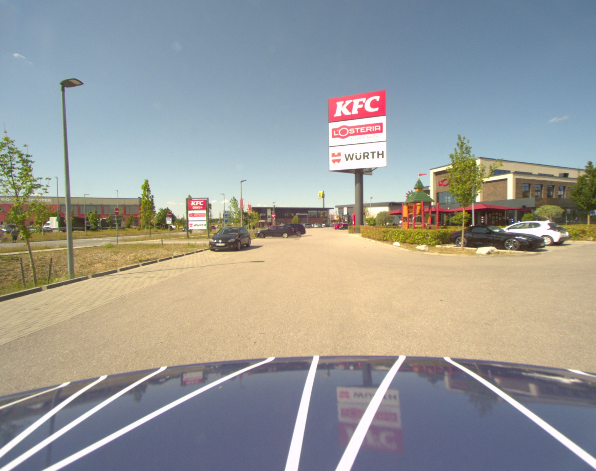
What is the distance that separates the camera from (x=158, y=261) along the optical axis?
13.0 m

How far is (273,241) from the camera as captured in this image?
2419 cm

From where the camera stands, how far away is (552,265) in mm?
8721

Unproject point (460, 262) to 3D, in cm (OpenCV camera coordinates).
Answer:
(667, 108, 991)

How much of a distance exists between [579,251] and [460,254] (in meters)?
6.64

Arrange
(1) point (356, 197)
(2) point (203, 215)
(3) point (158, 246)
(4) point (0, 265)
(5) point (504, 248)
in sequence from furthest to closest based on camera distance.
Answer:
(1) point (356, 197)
(2) point (203, 215)
(3) point (158, 246)
(4) point (0, 265)
(5) point (504, 248)

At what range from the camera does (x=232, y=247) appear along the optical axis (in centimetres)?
1549

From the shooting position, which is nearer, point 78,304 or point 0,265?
point 78,304

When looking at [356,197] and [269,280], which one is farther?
[356,197]

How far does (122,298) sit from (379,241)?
17139 millimetres

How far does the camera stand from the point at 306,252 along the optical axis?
14.9m

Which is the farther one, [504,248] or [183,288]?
[504,248]

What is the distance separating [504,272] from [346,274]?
5015mm

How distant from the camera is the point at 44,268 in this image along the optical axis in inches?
536

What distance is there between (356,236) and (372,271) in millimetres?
21763

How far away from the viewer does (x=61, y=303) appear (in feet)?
20.7

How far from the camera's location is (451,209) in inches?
1064

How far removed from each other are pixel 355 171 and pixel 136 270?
32.0 meters

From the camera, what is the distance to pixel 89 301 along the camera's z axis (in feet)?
20.7

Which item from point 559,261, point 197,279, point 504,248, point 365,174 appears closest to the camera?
point 197,279

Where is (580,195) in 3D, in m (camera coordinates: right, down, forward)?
(23.81, -3.32, 19.58)

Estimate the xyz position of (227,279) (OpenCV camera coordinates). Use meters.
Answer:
(-2.15, 1.36, 8.09)

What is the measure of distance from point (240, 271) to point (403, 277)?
5541 mm
